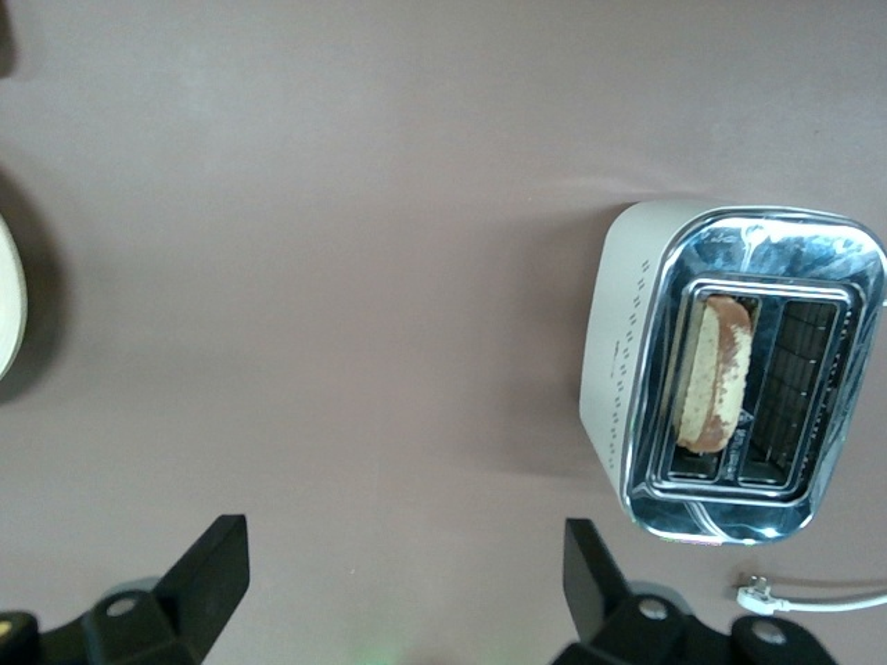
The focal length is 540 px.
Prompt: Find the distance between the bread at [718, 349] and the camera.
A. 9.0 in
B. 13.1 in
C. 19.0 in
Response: B.

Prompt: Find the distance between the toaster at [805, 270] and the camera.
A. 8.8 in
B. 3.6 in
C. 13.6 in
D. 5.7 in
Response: C.

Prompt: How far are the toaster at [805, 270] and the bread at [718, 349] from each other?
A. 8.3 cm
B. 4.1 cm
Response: A.

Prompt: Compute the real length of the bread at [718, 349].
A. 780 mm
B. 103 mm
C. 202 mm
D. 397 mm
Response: B.

